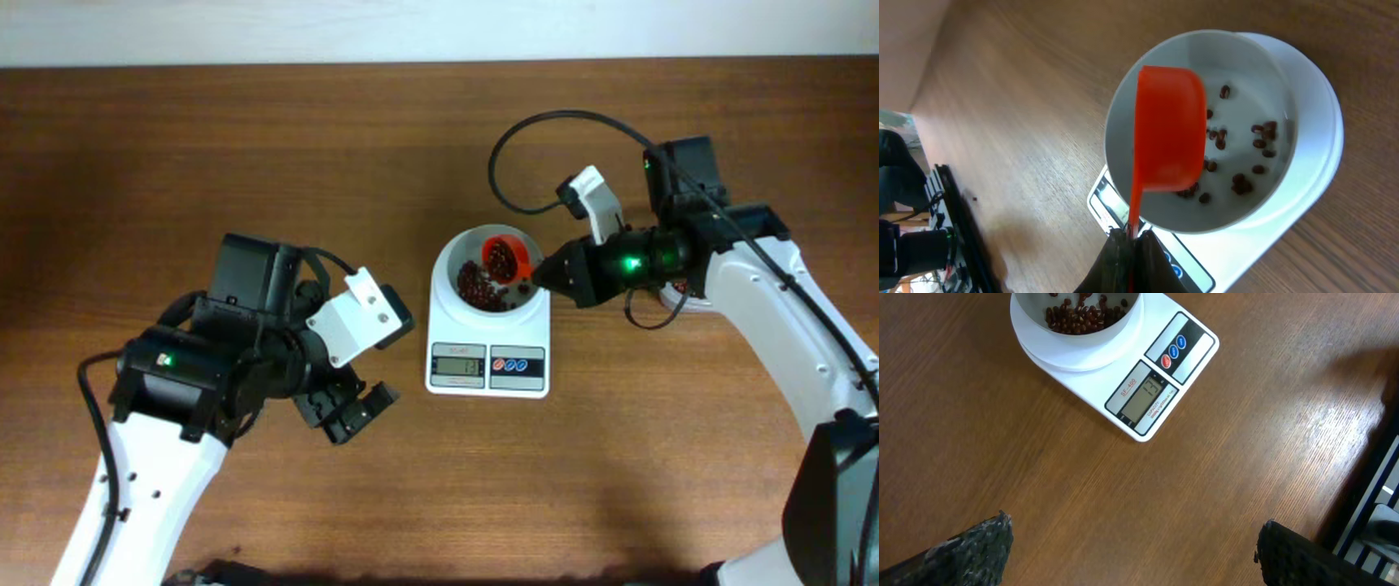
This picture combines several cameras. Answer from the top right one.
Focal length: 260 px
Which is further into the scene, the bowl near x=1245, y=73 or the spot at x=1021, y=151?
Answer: The spot at x=1021, y=151, I'd say.
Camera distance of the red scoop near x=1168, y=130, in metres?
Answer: The camera is 0.095 metres from the red scoop near x=1168, y=130.
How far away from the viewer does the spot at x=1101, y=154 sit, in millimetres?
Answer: Its depth is about 307 millimetres.
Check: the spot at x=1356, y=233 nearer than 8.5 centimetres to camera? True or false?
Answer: false
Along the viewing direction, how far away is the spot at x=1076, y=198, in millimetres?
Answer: It's about 321 millimetres away.
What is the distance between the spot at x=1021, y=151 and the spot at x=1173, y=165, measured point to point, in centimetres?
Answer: Around 36.2 centimetres.
